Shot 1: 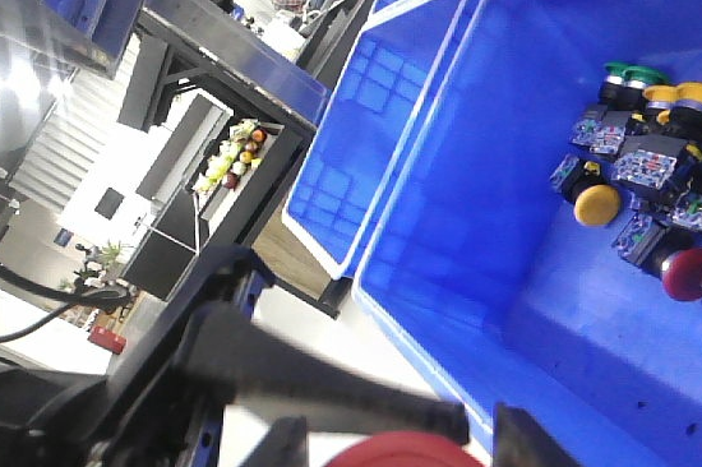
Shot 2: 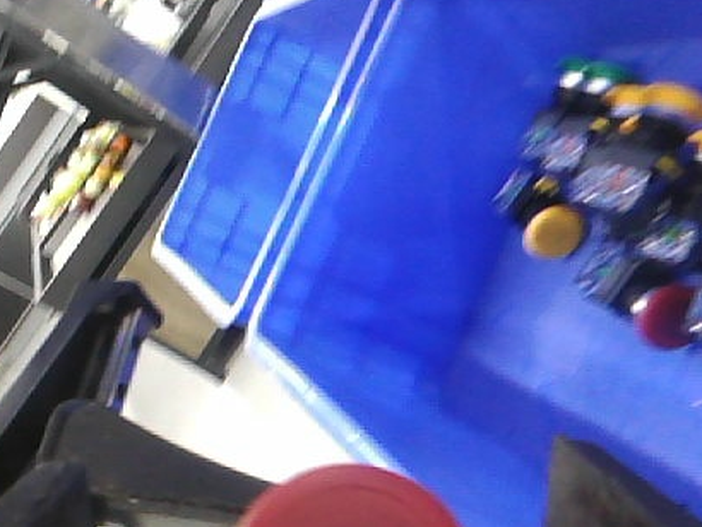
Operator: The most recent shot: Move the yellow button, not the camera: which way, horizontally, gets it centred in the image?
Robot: left
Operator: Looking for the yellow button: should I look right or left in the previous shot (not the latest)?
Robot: right
